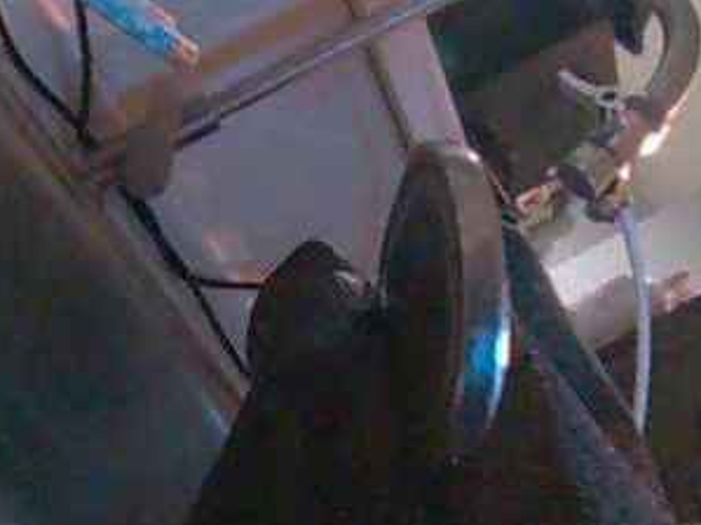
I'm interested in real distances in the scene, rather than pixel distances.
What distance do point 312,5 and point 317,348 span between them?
0.528 metres

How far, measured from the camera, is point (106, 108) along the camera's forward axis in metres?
0.564

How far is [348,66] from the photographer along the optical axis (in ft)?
2.028

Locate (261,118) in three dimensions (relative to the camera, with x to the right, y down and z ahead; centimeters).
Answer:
(-6.1, -9.6, 62.9)

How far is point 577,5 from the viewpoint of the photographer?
69.3 cm

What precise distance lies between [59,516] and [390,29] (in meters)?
0.368

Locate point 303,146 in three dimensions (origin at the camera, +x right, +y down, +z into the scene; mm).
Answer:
(-34, -80, 653)

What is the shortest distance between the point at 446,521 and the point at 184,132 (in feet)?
1.682

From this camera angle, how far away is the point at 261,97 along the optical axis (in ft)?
1.839

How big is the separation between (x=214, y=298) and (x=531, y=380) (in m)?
0.644

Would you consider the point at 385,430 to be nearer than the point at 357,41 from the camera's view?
Yes

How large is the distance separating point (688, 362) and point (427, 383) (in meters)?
0.647

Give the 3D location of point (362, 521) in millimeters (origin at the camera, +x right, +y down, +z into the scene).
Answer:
(1, 17, 63)

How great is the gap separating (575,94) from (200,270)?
0.327 m

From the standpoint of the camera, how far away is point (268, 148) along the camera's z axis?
64.6cm

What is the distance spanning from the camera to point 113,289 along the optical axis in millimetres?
554

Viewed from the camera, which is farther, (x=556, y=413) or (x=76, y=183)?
(x=76, y=183)

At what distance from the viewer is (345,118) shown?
2.124 feet

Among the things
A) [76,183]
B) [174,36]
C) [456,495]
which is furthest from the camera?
[76,183]

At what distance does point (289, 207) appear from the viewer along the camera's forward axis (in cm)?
68.4

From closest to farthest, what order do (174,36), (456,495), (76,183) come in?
(456,495) → (174,36) → (76,183)

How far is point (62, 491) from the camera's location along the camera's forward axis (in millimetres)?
593
